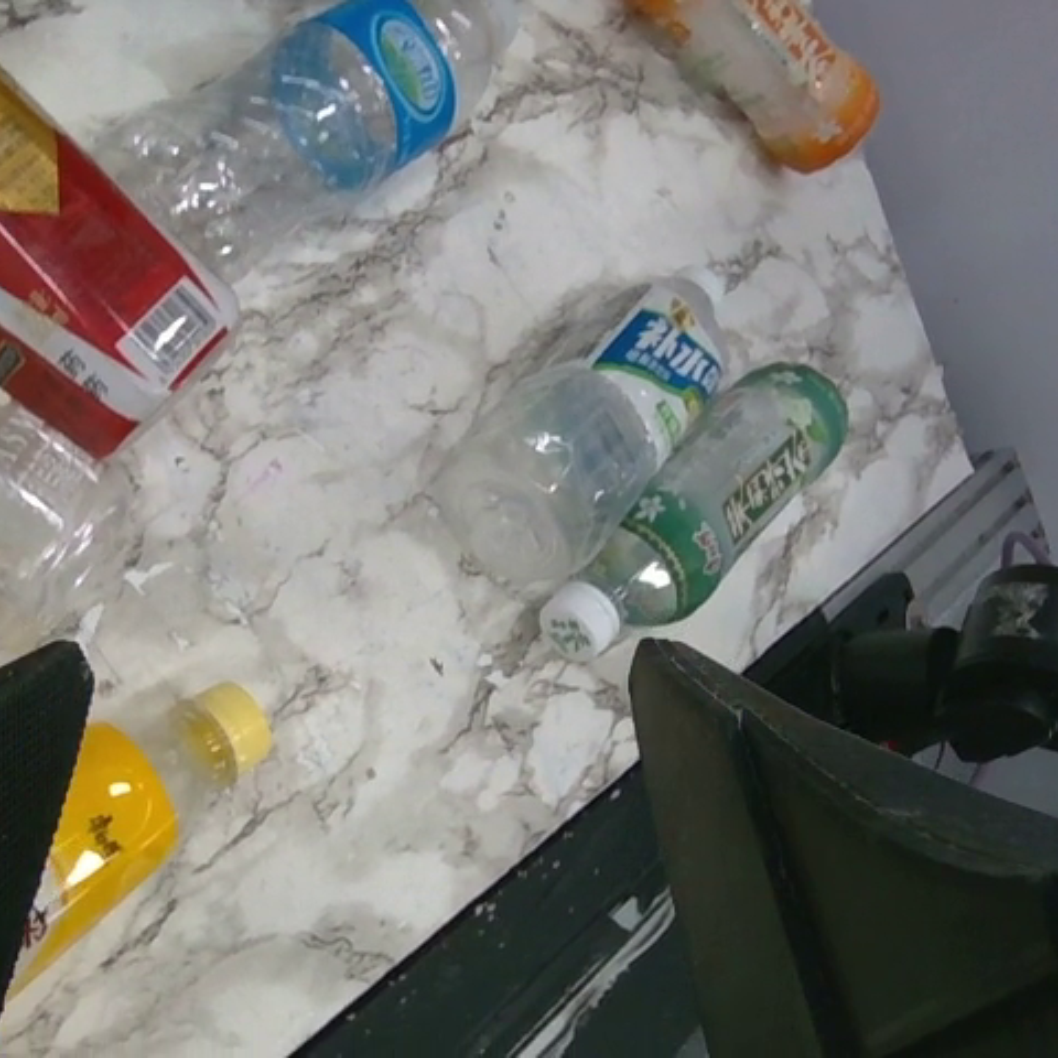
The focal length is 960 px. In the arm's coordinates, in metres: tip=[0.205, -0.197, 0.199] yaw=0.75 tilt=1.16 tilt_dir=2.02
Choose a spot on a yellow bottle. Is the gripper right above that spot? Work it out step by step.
Yellow bottle: at (190, 754)
Going straight down, the gripper lands at: (35, 694)
Gap right in the image ~ 0.044 m
Gap up in the image ~ -0.019 m
Image right, in the arm's axes = (cos(yaw), sin(yaw)) = (cos(0.75), sin(0.75)) = (0.732, 0.682)
Image up, in the arm's axes = (-sin(yaw), cos(yaw)) = (-0.682, 0.732)
Move = gap right * image right + gap up * image up = 0.044 * (0.732, 0.682) + (-0.019) * (-0.682, 0.732) = (0.045, 0.016) m
Goal = tip + move = (0.205, -0.197) + (0.045, 0.016) = (0.250, -0.181) m
Length of the move = sqrt(0.045**2 + 0.016**2) = 0.048 m
Lined up (within 0.02 m)? 0.048 >= 0.02, so no
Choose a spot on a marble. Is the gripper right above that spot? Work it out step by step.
Marble: at (300, 585)
Going straight down, the gripper lands at: (35, 694)
Gap right in the image ~ 0.096 m
Gap up in the image ~ 0.043 m
Image right, in the arm's axes = (cos(yaw), sin(yaw)) = (cos(0.75), sin(0.75)) = (0.732, 0.682)
Image up, in the arm's axes = (-sin(yaw), cos(yaw)) = (-0.682, 0.732)
Move = gap right * image right + gap up * image up = 0.096 * (0.732, 0.682) + 0.043 * (-0.682, 0.732) = (0.041, 0.097) m
Goal = tip + move = (0.205, -0.197) + (0.041, 0.097) = (0.246, -0.100) m
Length of the move = sqrt(0.041**2 + 0.097**2) = 0.105 m
Lined up (within 0.02 m)? 0.105 >= 0.02, so no
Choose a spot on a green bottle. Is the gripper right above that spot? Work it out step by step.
Green bottle: at (761, 450)
Going straight down, the gripper lands at: (35, 694)
Gap right in the image ~ 0.305 m
Gap up in the image ~ 0.116 m
Image right, in the arm's axes = (cos(yaw), sin(yaw)) = (cos(0.75), sin(0.75)) = (0.732, 0.682)
Image up, in the arm's axes = (-sin(yaw), cos(yaw)) = (-0.682, 0.732)
Move = gap right * image right + gap up * image up = 0.305 * (0.732, 0.682) + 0.116 * (-0.682, 0.732) = (0.144, 0.293) m
Goal = tip + move = (0.205, -0.197) + (0.144, 0.293) = (0.349, 0.096) m
Length of the move = sqrt(0.144**2 + 0.293**2) = 0.326 m
Lined up (within 0.02 m)? 0.326 >= 0.02, so no
